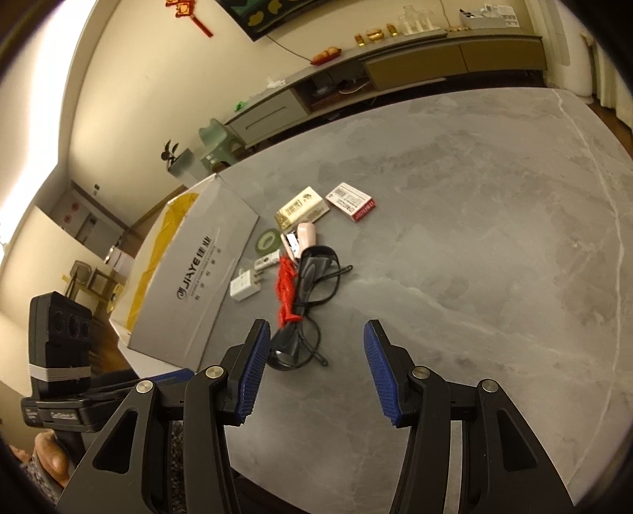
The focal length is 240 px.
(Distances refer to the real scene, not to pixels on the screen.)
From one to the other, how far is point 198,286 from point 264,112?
1.568 meters

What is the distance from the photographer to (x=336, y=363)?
0.230 meters

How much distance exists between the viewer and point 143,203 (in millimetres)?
3446

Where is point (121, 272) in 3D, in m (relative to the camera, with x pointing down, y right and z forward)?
(0.032, -0.573, 0.564)

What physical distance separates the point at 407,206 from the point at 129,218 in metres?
5.587

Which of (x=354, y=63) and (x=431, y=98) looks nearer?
(x=431, y=98)

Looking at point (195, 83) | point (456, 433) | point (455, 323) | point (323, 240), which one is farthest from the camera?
point (195, 83)

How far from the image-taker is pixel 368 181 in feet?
1.130

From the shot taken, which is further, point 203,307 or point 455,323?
point 203,307

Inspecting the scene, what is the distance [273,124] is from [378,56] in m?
0.888

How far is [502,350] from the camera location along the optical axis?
15.0 cm

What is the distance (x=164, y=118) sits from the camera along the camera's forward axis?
1.898 metres

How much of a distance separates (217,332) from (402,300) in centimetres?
27.6

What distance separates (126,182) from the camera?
3001mm

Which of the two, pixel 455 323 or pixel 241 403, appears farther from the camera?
pixel 455 323

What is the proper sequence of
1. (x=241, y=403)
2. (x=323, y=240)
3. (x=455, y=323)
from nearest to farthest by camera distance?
1. (x=241, y=403)
2. (x=455, y=323)
3. (x=323, y=240)

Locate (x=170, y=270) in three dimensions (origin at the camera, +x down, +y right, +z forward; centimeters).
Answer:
(1.2, -20.2, 30.3)

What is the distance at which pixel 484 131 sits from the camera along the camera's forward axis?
0.882 ft

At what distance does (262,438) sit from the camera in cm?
21.9

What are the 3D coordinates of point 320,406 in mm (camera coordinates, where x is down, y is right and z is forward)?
(143, 7, 212)

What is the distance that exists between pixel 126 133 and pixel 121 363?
271.7cm

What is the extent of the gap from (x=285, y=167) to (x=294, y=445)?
51.1 cm

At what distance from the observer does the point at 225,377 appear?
75mm
